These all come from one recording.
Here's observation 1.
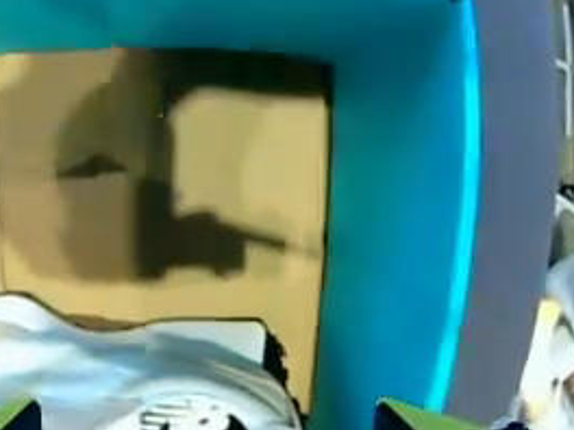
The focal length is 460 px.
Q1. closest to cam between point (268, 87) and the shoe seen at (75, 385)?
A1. shoe seen at (75, 385)

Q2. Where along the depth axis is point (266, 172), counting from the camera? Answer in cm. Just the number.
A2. 28.8

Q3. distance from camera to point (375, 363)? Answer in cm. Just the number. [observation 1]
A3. 23.8

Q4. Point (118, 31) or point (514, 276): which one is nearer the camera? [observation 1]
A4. point (118, 31)

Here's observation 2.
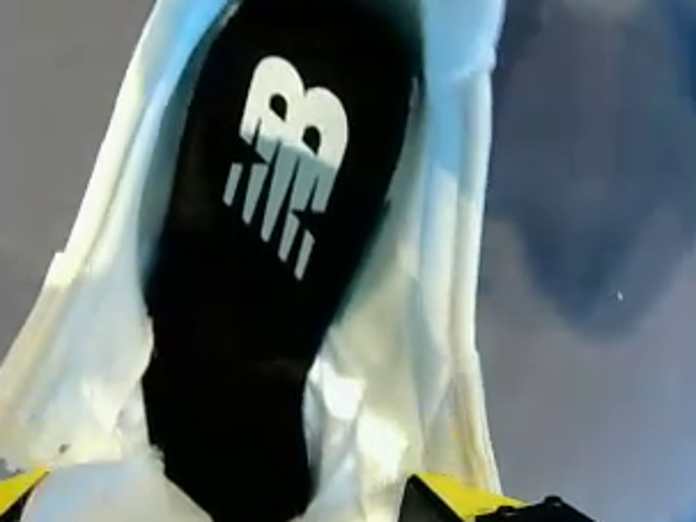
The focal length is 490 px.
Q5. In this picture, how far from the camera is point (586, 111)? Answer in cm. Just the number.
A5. 18.4

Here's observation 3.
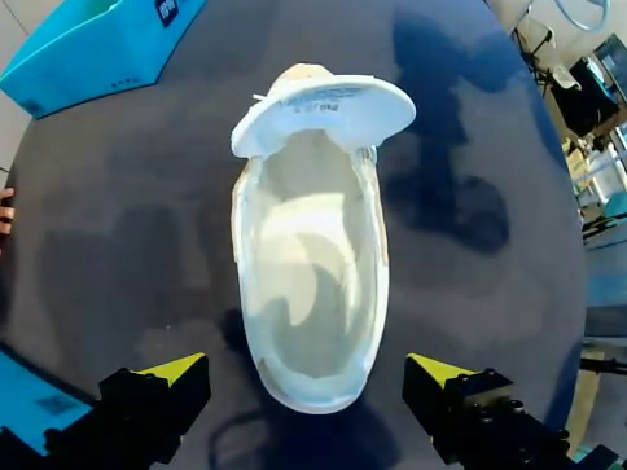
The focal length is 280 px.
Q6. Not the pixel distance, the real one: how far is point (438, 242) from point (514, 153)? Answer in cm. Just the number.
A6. 20.0

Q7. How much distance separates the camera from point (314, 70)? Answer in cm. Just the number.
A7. 21.8

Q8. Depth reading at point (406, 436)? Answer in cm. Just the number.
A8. 20.4

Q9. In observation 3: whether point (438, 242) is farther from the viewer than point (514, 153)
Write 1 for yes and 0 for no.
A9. 0

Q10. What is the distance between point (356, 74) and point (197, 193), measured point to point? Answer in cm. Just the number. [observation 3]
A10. 23.6

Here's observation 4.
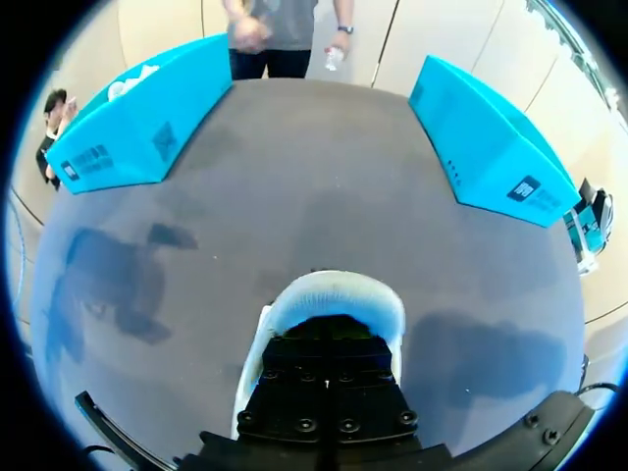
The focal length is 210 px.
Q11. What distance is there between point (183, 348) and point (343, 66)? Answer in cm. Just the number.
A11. 161.7

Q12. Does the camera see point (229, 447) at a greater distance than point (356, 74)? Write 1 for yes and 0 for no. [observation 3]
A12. 0

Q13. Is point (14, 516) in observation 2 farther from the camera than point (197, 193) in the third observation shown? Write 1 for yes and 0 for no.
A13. 0

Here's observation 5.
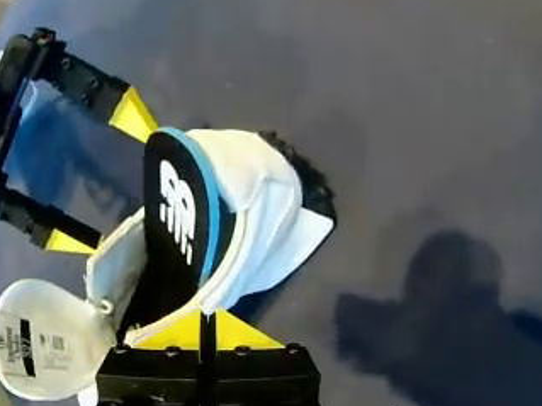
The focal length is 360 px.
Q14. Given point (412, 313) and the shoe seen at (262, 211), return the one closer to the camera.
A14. shoe seen at (262, 211)

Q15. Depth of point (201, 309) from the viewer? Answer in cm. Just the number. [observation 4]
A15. 15.3

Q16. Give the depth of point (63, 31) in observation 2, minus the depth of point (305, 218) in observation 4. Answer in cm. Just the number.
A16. -6.3

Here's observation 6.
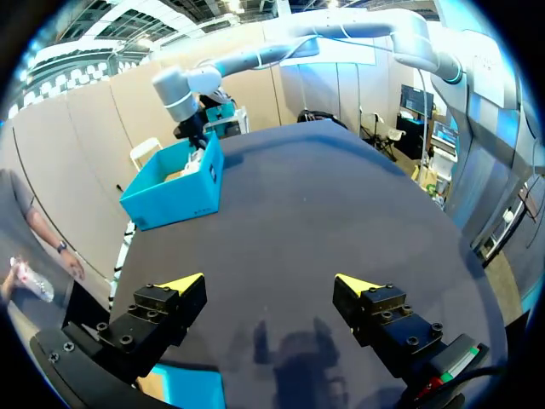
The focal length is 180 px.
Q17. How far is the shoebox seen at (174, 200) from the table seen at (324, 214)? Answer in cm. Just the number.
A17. 39.7

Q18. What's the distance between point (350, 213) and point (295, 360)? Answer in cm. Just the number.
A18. 34.9

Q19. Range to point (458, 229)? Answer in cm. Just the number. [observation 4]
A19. 23.0

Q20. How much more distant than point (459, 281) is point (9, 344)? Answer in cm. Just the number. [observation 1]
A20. 2.9

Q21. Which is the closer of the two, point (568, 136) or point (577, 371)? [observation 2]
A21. point (568, 136)

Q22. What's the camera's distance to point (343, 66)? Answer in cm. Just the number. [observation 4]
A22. 105.0

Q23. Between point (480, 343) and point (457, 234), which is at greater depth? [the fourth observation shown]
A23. point (457, 234)

